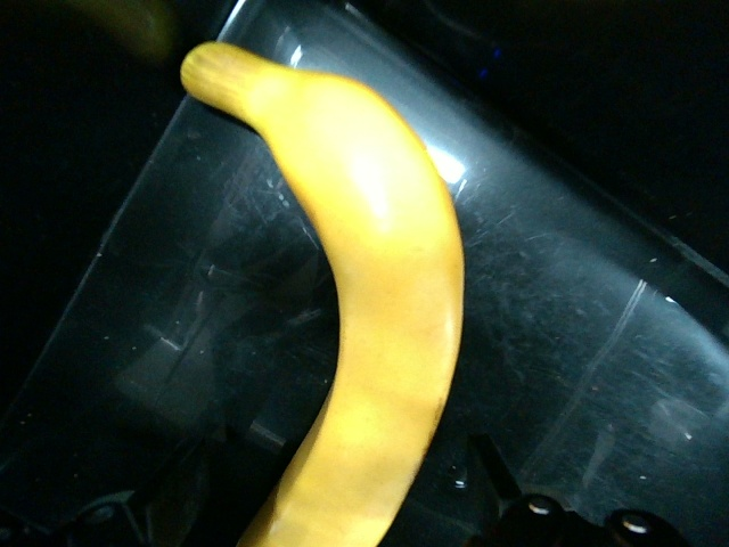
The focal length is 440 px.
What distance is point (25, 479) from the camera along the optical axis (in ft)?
0.543

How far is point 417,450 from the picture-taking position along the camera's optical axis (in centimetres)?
12.2

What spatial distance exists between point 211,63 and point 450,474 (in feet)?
0.517

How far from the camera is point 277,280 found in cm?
15.1

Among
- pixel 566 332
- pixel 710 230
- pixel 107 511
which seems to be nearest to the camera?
pixel 107 511

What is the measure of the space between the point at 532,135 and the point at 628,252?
52mm

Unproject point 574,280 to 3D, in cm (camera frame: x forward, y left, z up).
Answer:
(15.0, -7.0, -0.1)

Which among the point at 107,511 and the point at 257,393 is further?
the point at 257,393

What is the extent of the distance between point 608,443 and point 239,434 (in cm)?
13.6

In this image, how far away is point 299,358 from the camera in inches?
6.15

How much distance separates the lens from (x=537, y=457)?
0.533ft

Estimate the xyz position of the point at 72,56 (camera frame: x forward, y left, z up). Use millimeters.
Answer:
(95, 64, 48)

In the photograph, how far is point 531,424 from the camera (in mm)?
160

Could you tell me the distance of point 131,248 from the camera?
0.487 ft

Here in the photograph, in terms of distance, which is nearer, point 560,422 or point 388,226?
point 388,226

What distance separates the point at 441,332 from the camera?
4.55 inches

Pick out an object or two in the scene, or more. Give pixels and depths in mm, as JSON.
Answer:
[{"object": "banana", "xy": [381, 318], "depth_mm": 114}]

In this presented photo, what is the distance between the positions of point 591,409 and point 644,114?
10.6cm
